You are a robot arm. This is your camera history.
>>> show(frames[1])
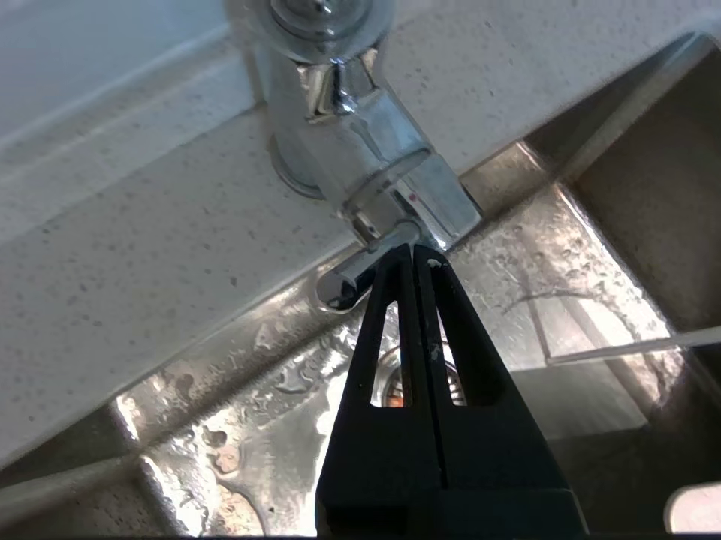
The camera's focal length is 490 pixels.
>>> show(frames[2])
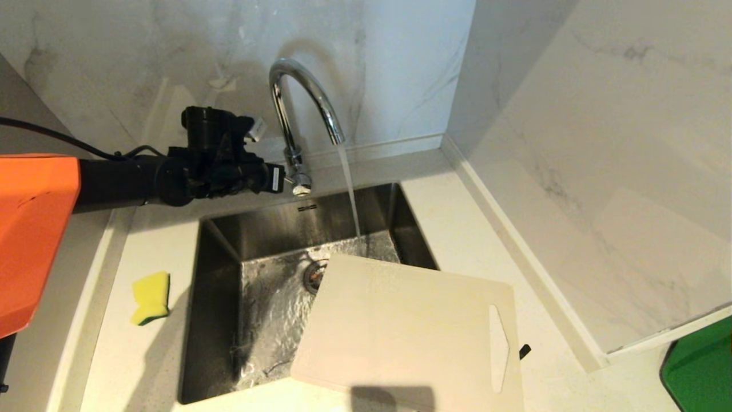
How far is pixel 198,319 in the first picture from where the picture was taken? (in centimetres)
23.7 centimeters.
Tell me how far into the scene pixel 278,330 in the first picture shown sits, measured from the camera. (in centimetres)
Pixel 278,330 in the first picture shown sits about 43.6 centimeters away.
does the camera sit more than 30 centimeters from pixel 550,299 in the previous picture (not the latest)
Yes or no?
Yes
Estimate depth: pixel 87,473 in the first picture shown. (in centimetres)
Looks like 35.3 centimeters.
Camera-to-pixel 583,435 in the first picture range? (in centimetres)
Roughly 44.2 centimeters from the viewpoint.
